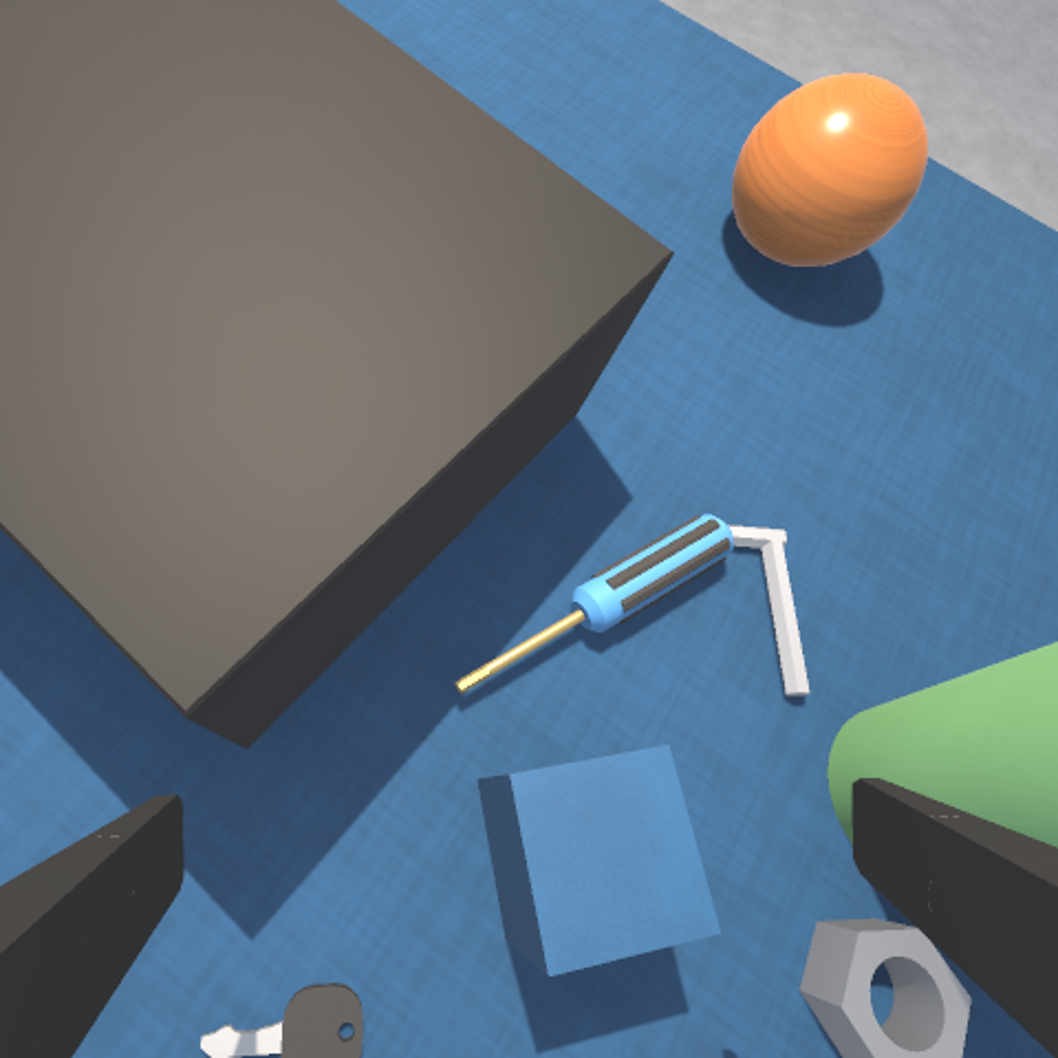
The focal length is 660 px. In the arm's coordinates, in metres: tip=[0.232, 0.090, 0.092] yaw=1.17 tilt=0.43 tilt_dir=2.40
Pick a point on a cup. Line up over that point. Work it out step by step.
Cup: at (1028, 746)
Going straight down, the gripper lands at: (439, 815)
Error right in the image ≈ 0.113 m
Error up in the image ≈ 0.012 m
Image right, in the arm's axes = (cos(yaw), sin(yaw)) = (cos(1.17), sin(1.17)) = (0.390, 0.921)
Image up, in the arm's axes = (-sin(yaw), cos(yaw)) = (-0.921, 0.390)
Move = error right * image right + error up * image up = 0.113 * (0.390, 0.921) + 0.012 * (-0.921, 0.390) = (0.033, 0.109) m
Goal = tip + move = (0.232, 0.090) + (0.033, 0.109) = (0.265, 0.199) m
Length of the move = sqrt(0.033^2 + 0.109^2) = 0.114 m
Already lined up (within 0.02 m)? 0.114 >= 0.02, so no
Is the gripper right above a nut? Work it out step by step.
Nut: at (915, 990)
Going straight down, the gripper lands at: (439, 815)
Error right in the image ≈ 0.127 m
Error up in the image ≈ -0.046 m
Image right, in the arm's axes = (cos(yaw), sin(yaw)) = (cos(1.17), sin(1.17)) = (0.390, 0.921)
Image up, in the arm's axes = (-sin(yaw), cos(yaw)) = (-0.921, 0.390)
Move = error right * image right + error up * image up = 0.127 * (0.390, 0.921) + (-0.046) * (-0.921, 0.390) = (0.092, 0.099) m
Goal = tip + move = (0.232, 0.090) + (0.092, 0.099) = (0.324, 0.189) m
Length of the move = sqrt(0.092^2 + 0.099^2) = 0.135 m
Lined up (within 0.02 m)? 0.135 >= 0.02, so no
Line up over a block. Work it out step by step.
Block: at (596, 860)
Going straight down, the gripper lands at: (439, 815)
Error right in the image ≈ 0.030 m
Error up in the image ≈ -0.009 m
Image right, in the arm's axes = (cos(yaw), sin(yaw)) = (cos(1.17), sin(1.17)) = (0.390, 0.921)
Image up, in the arm's axes = (-sin(yaw), cos(yaw)) = (-0.921, 0.390)
Move = error right * image right + error up * image up = 0.030 * (0.390, 0.921) + (-0.009) * (-0.921, 0.390) = (0.020, 0.024) m
Goal = tip + move = (0.232, 0.090) + (0.020, 0.024) = (0.252, 0.114) m
Length of the move = sqrt(0.020^2 + 0.024^2) = 0.031 m
Already lined up (within 0.02 m)? 0.031 >= 0.02, so no
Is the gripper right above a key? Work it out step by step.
Key: at (298, 1028)
Going straight down, the gripper lands at: (439, 815)
Error right in the image ≈ -0.035 m
Error up in the image ≈ -0.046 m
Image right, in the arm's axes = (cos(yaw), sin(yaw)) = (cos(1.17), sin(1.17)) = (0.390, 0.921)
Image up, in the arm's axes = (-sin(yaw), cos(yaw)) = (-0.921, 0.390)
Move = error right * image right + error up * image up = -0.035 * (0.390, 0.921) + (-0.046) * (-0.921, 0.390) = (0.029, -0.050) m
Goal = tip + move = (0.232, 0.090) + (0.029, -0.050) = (0.261, 0.040) m
Length of the move = sqrt(0.029^2 + (-0.050)^2) = 0.058 m
Lined up (within 0.02 m)? 0.058 >= 0.02, so no
